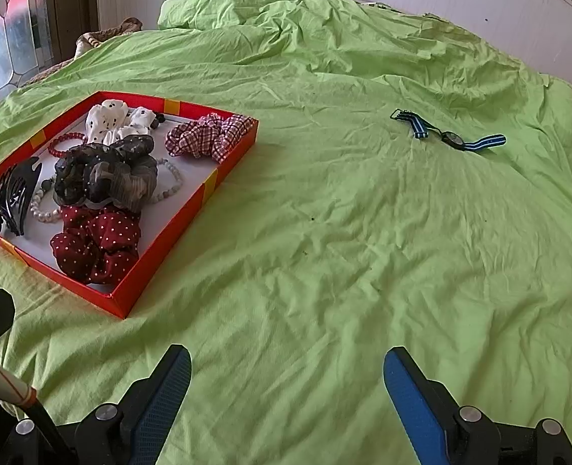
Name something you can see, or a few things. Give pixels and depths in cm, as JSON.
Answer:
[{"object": "shallow red box", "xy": [171, 242], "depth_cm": 22.9}, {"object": "blue striped strap", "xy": [451, 137], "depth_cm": 47.2}]

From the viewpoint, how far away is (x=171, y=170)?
0.968 feet

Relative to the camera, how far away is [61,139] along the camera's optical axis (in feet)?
1.035

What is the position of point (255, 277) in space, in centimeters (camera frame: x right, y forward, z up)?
(-2.3, 22.9, -3.3)

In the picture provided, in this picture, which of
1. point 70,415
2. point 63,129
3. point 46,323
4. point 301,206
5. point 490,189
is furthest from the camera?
point 490,189

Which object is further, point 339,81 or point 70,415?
point 339,81

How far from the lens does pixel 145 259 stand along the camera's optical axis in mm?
196

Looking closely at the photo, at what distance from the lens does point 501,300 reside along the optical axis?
0.248m

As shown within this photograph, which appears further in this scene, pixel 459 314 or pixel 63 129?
pixel 63 129

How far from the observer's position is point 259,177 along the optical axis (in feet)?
1.035

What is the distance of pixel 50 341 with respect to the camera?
0.527ft

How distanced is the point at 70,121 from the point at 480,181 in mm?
596

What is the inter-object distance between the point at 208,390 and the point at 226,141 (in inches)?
9.05

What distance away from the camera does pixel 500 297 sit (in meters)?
0.250

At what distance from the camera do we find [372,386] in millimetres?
178

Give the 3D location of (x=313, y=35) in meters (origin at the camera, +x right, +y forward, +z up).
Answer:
(0.055, 0.545, 0.410)

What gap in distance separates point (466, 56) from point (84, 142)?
685 millimetres

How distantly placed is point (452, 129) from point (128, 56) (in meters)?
0.657
